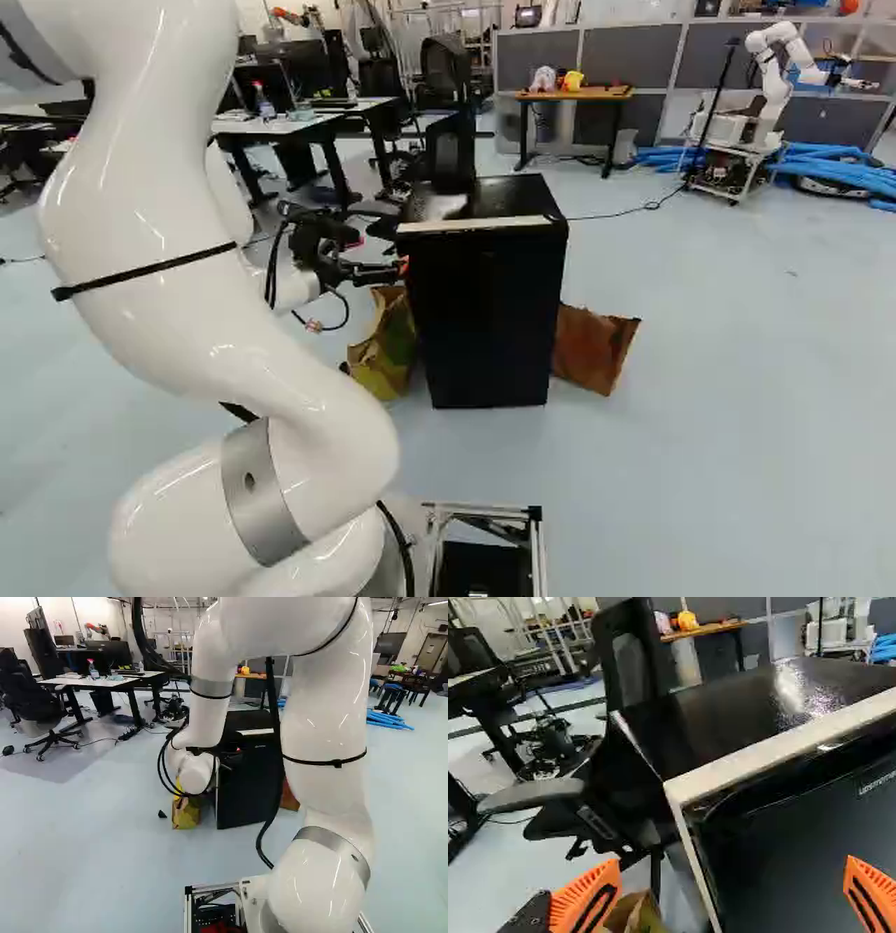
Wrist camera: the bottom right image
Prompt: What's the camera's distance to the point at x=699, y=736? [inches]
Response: 15.1 inches

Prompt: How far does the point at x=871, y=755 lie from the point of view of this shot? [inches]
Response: 11.1 inches

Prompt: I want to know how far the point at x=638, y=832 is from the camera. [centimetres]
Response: 84.6 centimetres

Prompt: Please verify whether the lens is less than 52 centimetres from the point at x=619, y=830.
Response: no

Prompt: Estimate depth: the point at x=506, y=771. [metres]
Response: 2.706 metres

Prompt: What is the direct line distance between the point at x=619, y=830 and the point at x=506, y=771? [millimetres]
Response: 2254 millimetres

